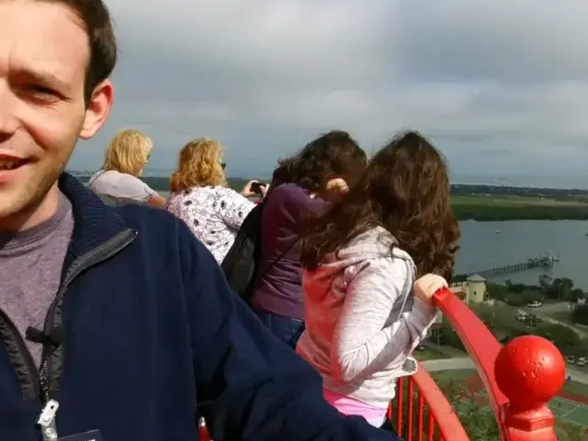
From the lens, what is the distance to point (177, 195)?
13.0ft

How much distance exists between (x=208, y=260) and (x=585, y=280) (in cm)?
4446

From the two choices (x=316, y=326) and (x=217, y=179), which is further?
(x=217, y=179)

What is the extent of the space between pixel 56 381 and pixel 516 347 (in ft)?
2.32

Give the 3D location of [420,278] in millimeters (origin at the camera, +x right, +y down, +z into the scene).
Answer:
(383, 177, 1916)

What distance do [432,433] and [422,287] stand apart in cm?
77

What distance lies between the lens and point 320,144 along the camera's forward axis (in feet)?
10.6

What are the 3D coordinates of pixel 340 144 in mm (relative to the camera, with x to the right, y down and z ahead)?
(238, -383, 3240)

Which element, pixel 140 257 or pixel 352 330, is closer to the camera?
pixel 140 257

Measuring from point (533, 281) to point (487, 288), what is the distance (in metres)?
13.8

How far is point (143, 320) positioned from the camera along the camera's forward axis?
1009 mm

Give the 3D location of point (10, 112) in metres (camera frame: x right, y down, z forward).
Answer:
(-0.39, -0.15, 0.93)

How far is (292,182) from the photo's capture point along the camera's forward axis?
313 centimetres

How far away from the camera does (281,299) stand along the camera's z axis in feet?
10.1

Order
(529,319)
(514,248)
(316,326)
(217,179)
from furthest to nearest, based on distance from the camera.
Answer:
(514,248) > (529,319) > (217,179) > (316,326)

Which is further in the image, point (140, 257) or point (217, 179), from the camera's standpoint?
point (217, 179)

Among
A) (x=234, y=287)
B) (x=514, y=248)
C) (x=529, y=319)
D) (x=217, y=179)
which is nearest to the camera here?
(x=234, y=287)

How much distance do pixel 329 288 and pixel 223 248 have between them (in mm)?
1876

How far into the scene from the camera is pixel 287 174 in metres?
3.20

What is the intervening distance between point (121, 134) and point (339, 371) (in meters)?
2.85

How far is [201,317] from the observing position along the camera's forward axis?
1.05m

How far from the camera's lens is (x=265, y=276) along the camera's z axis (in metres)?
3.09

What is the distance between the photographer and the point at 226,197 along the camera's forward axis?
3.85 meters
